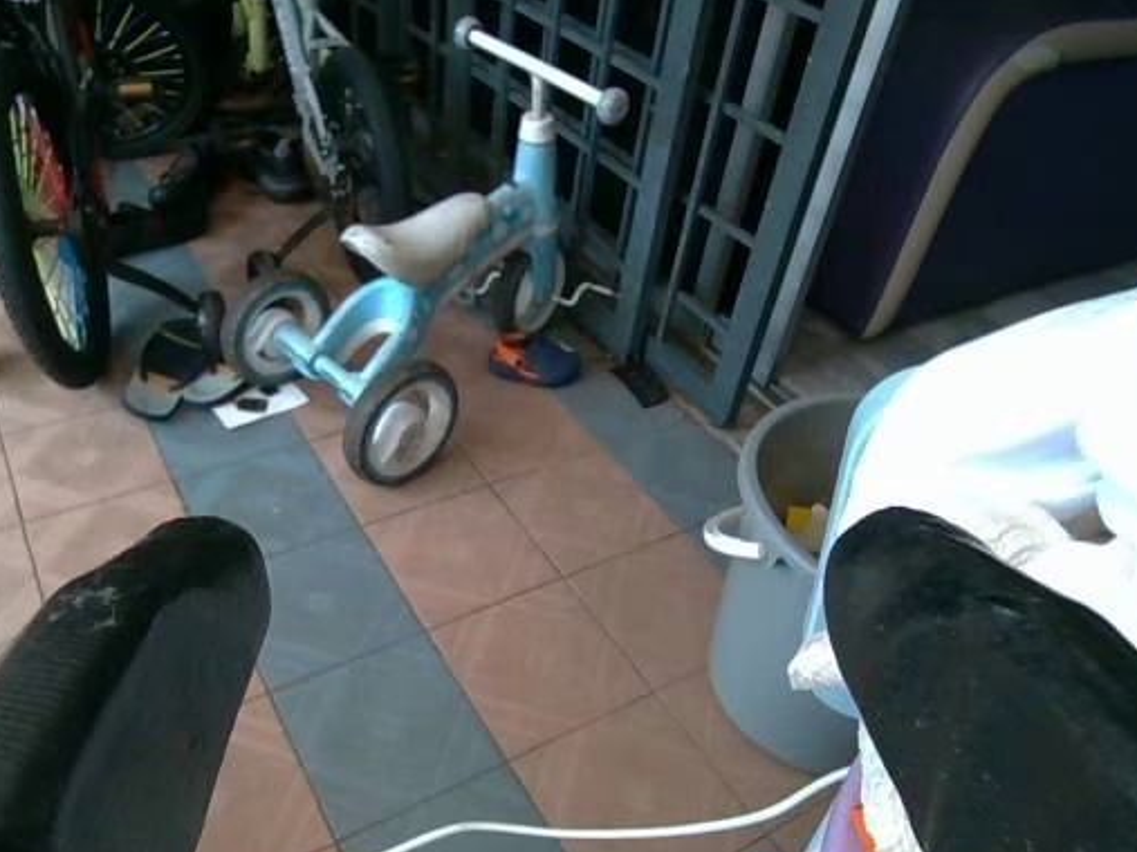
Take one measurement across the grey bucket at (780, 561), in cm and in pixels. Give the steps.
Real span ≈ 36.2 cm
Edge pixels: (780, 409), (780, 758)
Apparent span = 758 − 409 = 349 px
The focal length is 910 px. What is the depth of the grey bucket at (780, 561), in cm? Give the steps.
Distance from the camera = focal length × real span ÷ apparent span = 910 × 36.2 ÷ 349 = 94.4 cm
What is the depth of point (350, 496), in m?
1.18
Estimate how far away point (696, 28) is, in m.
1.08
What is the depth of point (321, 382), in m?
1.33
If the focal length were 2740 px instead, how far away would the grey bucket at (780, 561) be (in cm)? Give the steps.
Distance from the camera = focal length × real span ÷ apparent span = 2740 × 36.2 ÷ 349 = 284.2 cm
